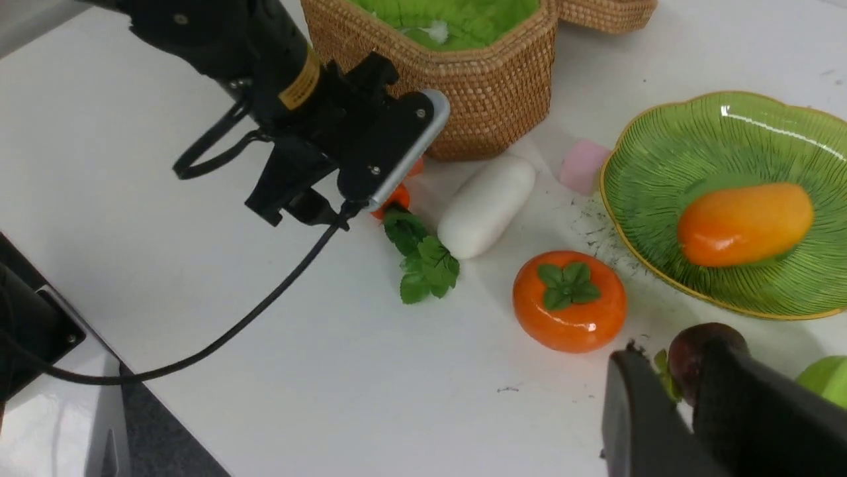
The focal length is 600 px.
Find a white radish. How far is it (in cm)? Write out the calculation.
Pixel: (490, 199)
Edges: (460, 186), (510, 222)
Span in pixels = sqrt((510 - 460)^2 + (222 - 186)^2) = 62 px
Actual span: about 5.5 cm
Depth = focal length * actual span / span in pixels = 600 * 5.5 / 62 = 53.2 cm
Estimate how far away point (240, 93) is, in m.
0.350
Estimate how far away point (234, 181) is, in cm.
63.4
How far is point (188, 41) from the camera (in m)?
0.304
